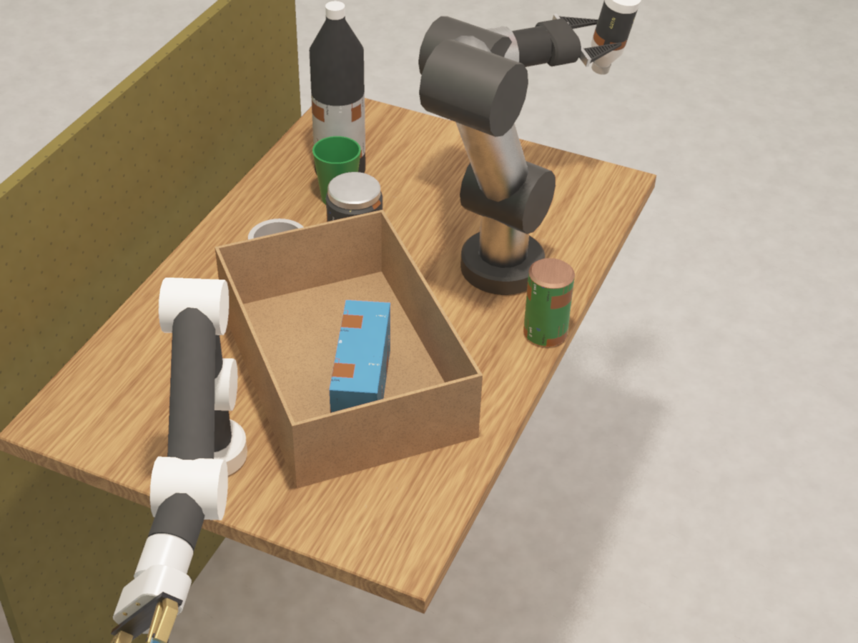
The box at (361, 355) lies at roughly 1.76 m from the camera.
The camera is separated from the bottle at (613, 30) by 2.03 m.
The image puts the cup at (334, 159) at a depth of 2.17 m.
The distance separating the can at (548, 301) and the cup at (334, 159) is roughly 0.51 m.
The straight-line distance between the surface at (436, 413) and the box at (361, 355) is 0.13 m.
